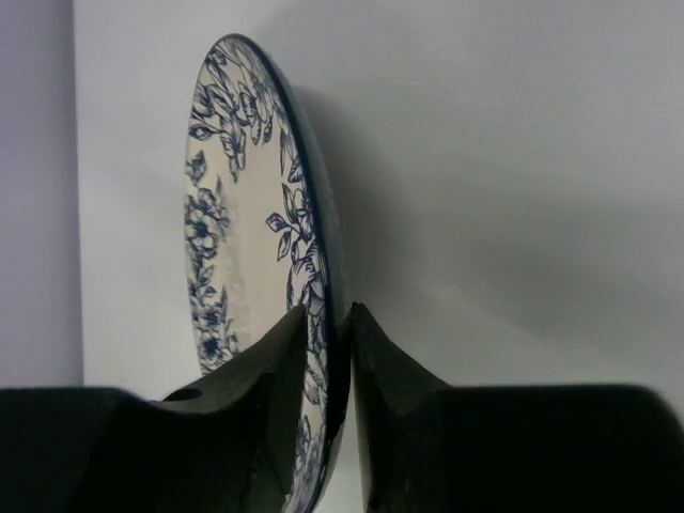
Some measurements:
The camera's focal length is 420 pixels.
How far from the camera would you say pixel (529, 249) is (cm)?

15.5 cm

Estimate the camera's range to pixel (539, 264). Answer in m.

0.154 m

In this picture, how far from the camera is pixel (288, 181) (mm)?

192 mm

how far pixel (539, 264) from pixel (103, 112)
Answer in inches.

16.0 in

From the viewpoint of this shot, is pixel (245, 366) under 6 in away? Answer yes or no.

yes

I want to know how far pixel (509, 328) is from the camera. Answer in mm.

164 mm

